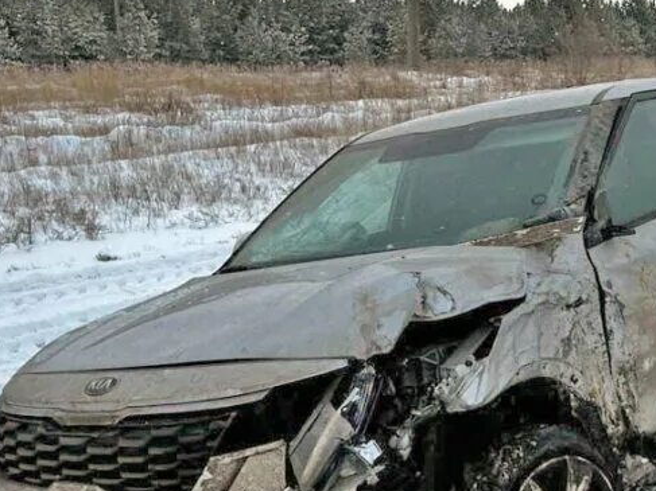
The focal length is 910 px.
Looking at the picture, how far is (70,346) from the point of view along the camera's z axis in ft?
10.5

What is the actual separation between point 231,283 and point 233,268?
47 cm

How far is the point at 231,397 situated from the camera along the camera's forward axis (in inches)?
96.2

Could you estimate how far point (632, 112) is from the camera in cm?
384

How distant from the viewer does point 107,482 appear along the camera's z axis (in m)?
2.58

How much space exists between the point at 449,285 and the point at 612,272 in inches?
28.7

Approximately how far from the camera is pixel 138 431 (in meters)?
2.53

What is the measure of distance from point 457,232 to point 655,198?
89cm

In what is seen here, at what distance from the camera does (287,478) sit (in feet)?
7.79

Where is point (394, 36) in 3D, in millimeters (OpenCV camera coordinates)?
(4658, -14263, 63815)

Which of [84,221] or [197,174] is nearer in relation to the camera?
[84,221]

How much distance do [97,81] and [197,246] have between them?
16.1 meters

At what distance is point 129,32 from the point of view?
6333cm

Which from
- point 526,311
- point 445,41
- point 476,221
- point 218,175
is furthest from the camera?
point 445,41

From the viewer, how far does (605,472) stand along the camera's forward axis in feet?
9.42

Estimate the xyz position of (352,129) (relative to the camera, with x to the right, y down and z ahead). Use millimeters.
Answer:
(498, -2207, 17798)

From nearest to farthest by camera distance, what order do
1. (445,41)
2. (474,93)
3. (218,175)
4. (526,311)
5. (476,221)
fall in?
(526,311) < (476,221) < (218,175) < (474,93) < (445,41)

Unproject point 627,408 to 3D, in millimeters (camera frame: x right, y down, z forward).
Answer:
(1070, 582, 3128)

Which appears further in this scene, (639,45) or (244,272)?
(639,45)

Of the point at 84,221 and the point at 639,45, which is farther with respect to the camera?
the point at 639,45

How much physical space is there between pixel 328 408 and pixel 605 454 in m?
1.10

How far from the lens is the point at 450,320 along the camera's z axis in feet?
9.21

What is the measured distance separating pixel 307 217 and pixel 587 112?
1.30 metres
